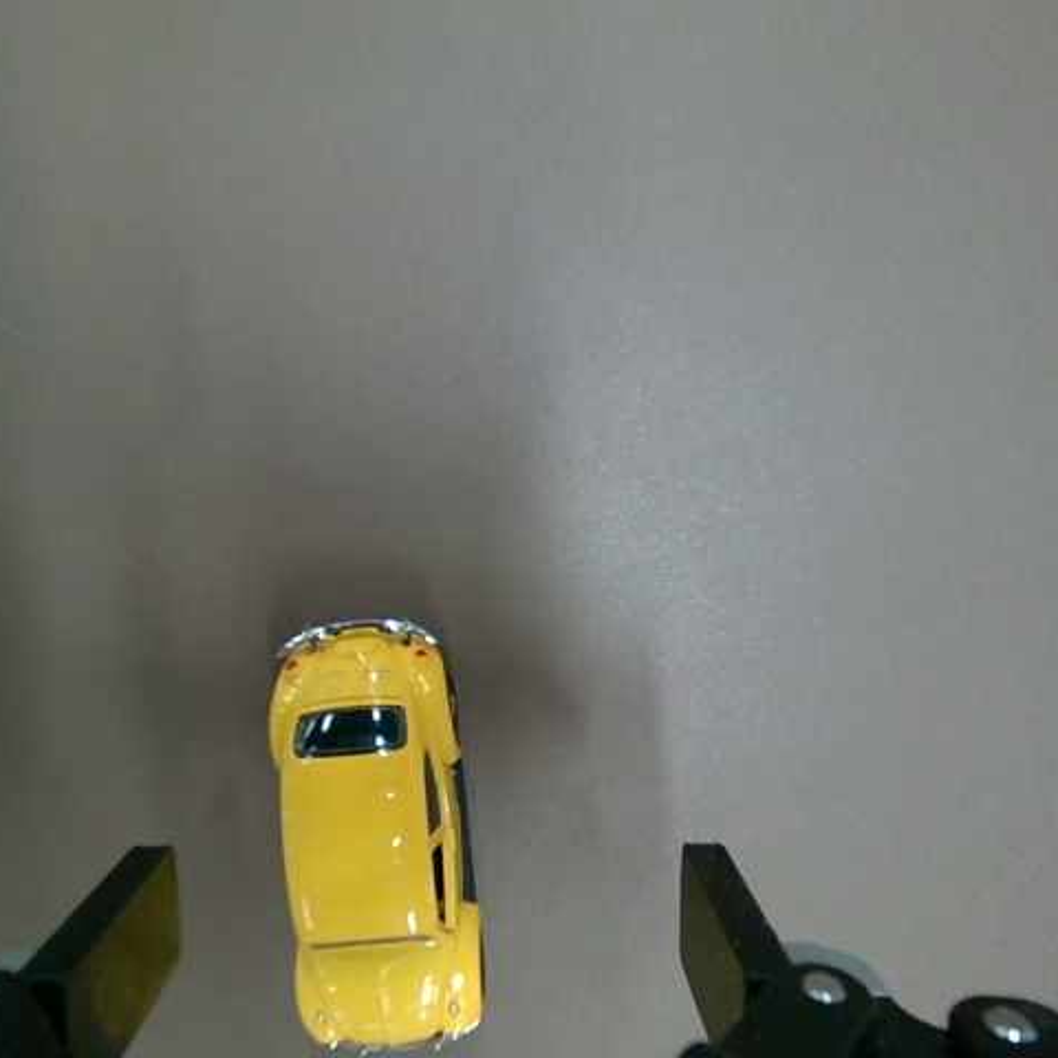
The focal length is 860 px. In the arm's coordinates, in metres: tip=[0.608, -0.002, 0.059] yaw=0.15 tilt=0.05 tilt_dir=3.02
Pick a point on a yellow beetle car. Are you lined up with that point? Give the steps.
Yellow beetle car: at (362, 732)
Spot straight below the gripper: (435, 845)
Offset right in the image: about -0.014 m
Offset up in the image: about 0.022 m
Image right, in the arm's axes = (cos(yaw), sin(yaw)) = (cos(0.15), sin(0.15)) = (0.989, 0.149)
Image up, in the arm's axes = (-sin(yaw), cos(yaw)) = (-0.149, 0.989)
Move = offset right * image right + offset up * image up = -0.014 * (0.989, 0.149) + 0.022 * (-0.149, 0.989) = (-0.017, 0.020) m
Goal = tip + move = (0.608, -0.002) + (-0.017, 0.020) = (0.591, 0.018) m
Distance to move = sqrt((-0.017)^2 + 0.020^2) = 0.026 m
Lined up (within 0.02 m)? 0.026 >= 0.02, so no
